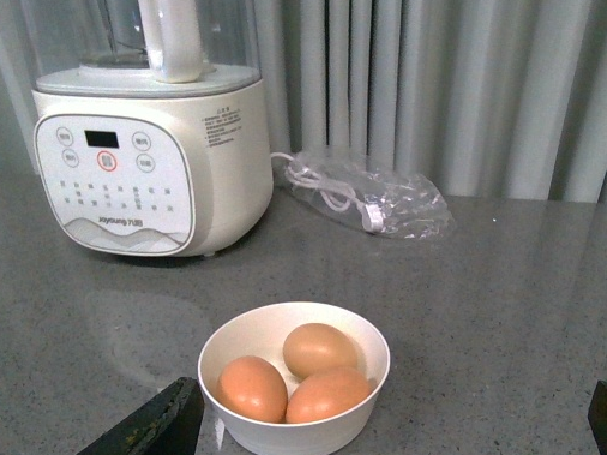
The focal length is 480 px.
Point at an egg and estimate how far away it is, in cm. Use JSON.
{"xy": [250, 388], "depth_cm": 28.4}
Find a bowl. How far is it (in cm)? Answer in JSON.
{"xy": [258, 333], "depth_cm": 34.4}
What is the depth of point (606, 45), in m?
0.603
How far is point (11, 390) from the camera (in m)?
0.339
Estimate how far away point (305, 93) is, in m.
0.655
